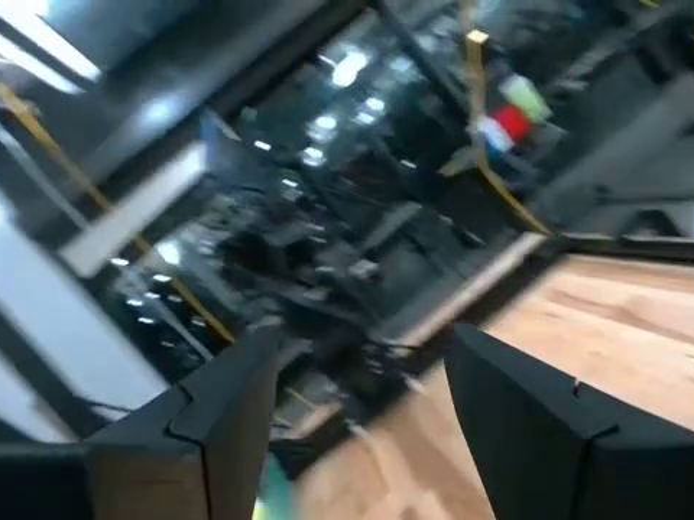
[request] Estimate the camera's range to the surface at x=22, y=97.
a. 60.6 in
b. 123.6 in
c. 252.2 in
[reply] b
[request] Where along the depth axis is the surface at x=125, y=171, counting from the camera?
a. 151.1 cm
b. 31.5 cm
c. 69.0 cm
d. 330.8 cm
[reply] d
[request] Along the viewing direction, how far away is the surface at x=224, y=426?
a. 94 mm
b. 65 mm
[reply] b
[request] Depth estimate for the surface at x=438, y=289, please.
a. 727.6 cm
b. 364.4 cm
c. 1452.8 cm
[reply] b
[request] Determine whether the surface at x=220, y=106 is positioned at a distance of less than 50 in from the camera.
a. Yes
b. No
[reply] b
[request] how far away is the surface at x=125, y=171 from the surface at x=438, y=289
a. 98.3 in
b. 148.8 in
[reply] a
